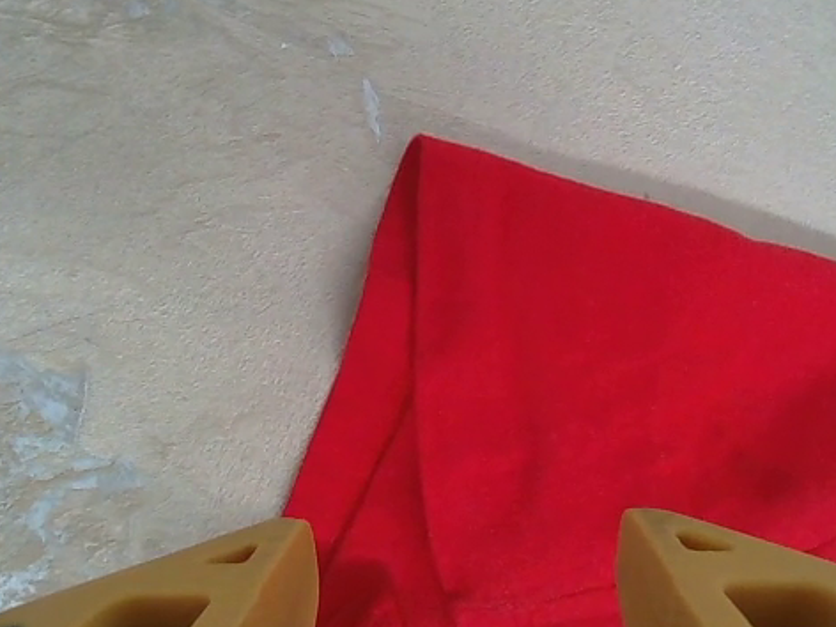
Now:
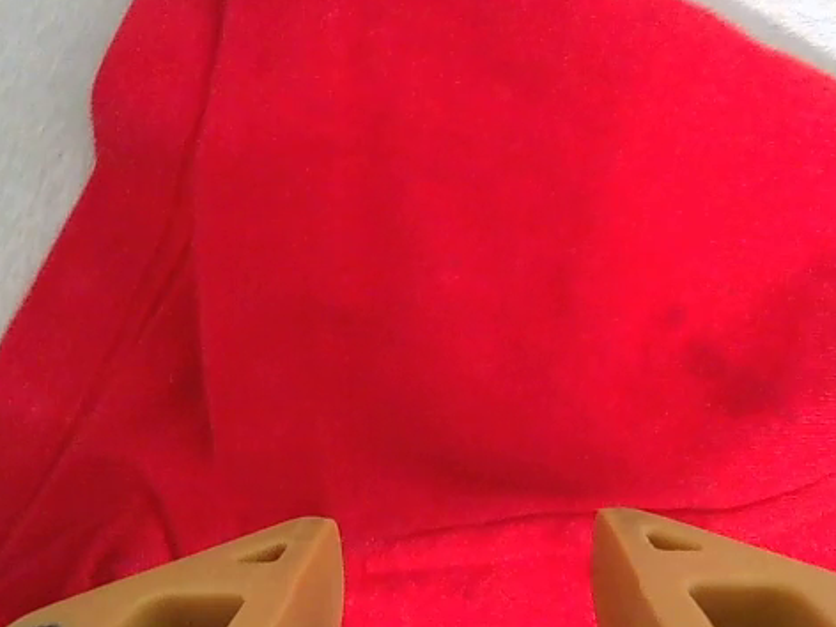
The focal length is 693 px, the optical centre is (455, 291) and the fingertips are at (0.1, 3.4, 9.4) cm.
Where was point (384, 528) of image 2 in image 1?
[543, 593]
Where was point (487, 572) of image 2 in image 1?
[611, 622]
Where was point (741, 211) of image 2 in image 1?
[755, 353]
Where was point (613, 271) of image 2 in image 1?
[671, 405]
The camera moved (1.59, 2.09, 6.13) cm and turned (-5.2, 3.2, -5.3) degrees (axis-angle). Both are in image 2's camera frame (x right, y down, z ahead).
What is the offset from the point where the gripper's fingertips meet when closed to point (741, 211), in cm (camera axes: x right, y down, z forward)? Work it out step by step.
Match in image 1: (755, 353)
Lens distortion: small
With the camera's turn undone = (755, 353) rotated by (5.2, -3.2, 5.3) degrees = (705, 314)
Parallax in y = 314 - 211 = 103 px
Pixels from centre = 314 - 291 = 23 px
Depth = (focal length * move down - pixels from centre * move ahead) / parallax = (693 * 2.09 - 23 * 6.13) / 103 = (1448.37 - 140.99) / 103 = 1307.38 / 103 = 12.7 cm
Right of the camera = (x - centre x) * depth / focal length = (741 - 455) * 12.7 / 693 = 5.2 cm
Down from the camera = (y - centre y) * depth / focal length = (211 - 291) * 12.7 / 693 = -1.5 cm
From the fingertips = (right, down, depth) - fingertips = (5.2, -1.5, 12.7) - (0.1, 3.4, 9.4) = (5.1, -4.9, 3.3) cm
Between the fingers? no
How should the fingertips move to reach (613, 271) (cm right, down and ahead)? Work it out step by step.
Match in image 1: (671, 405)
Lens distortion: small
With the camera's turn undone = (671, 405) rotated by (5.2, -3.2, 5.3) degrees = (619, 357)
Parallax in y = 357 - 271 = 86 px
Pixels from centre = 357 - 291 = 66 px
Depth = (focal length * move down - pixels from centre * move ahead) / parallax = (693 * 2.09 - 66 * 6.13) / 86 = (1448.37 - 404.58) / 86 = 1043.79 / 86 = 12.1 cm
Right of the camera = (x - centre x) * depth / focal length = (613 - 455) * 12.1 / 693 = 2.8 cm
Down from the camera = (y - centre y) * depth / focal length = (271 - 291) * 12.1 / 693 = -0.3 cm
From the fingertips = (right, down, depth) - fingertips = (2.8, -0.3, 12.1) - (0.1, 3.4, 9.4) = (2.7, -3.7, 2.7) cm
Between the fingers? no
